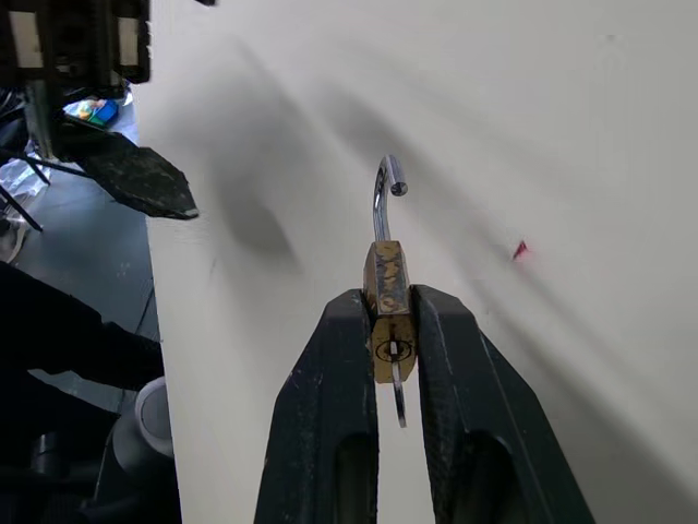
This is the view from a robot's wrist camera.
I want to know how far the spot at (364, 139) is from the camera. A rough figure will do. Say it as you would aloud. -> eight inches
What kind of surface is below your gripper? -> A plain white tabletop.
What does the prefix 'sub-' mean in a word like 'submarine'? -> The prefix 'sub-' means 'under' or 'below'.
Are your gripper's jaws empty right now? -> No, they're holding something.
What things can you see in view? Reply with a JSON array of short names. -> ["padlock", "key", "black gripper jaws", "white tabletop", "small red mark", "part of another dark mechanical device", "grey floor"]
